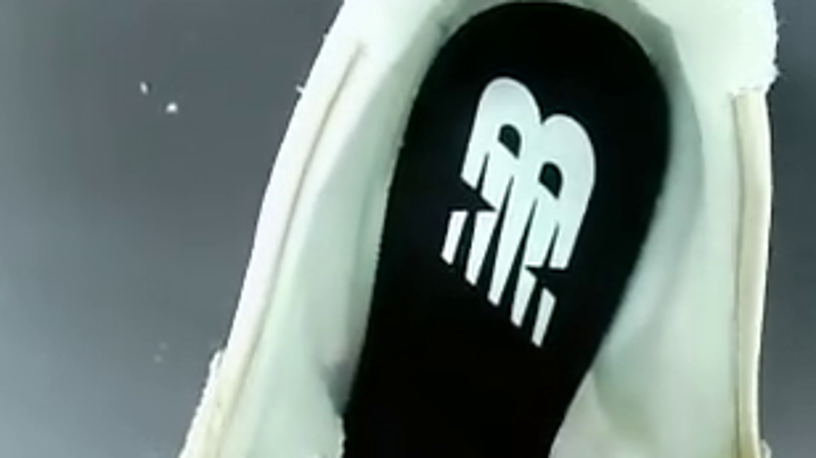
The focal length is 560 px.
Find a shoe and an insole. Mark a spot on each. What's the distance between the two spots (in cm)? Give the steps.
Shoe: pixel (552, 337), depth ≈ 13.3 cm
Insole: pixel (528, 173), depth ≈ 12.2 cm
Offset across the image ≈ 3.8 cm
Depth offset = 13.3 - 12.2 = 1.1 cm
Distance = sqrt(offset across the image^2 + depth offset^2) = sqrt(3.8^2 + 1.1^2) = 4.0 cm
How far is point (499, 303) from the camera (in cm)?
13.3
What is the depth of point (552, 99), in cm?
11.6
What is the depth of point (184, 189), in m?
0.168
